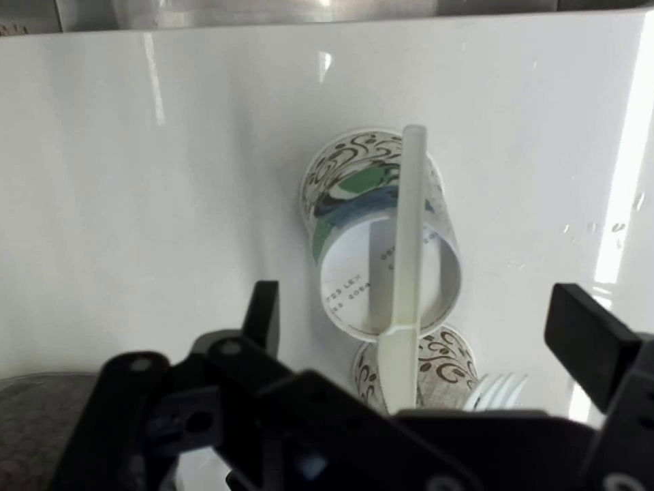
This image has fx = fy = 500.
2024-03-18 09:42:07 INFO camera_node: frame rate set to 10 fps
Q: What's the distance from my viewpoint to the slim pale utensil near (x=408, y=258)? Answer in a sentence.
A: From where the picture was taken, the slim pale utensil near (x=408, y=258) is about 19.8 cm away.
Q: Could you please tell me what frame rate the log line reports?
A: 10 fps
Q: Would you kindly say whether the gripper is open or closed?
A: Open
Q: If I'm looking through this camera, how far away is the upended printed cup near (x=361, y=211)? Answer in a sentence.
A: Judging by eye, the upended printed cup near (x=361, y=211) is 20.7 cm from the camera.
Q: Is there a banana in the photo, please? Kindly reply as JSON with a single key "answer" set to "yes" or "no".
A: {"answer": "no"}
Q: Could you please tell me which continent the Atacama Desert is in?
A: The Atacama Desert is in South America.
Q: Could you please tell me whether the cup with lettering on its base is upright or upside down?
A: Upside down
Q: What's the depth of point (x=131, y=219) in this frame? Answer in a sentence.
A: Along the camera's viewing axis, point (x=131, y=219) is 32.3 cm out.
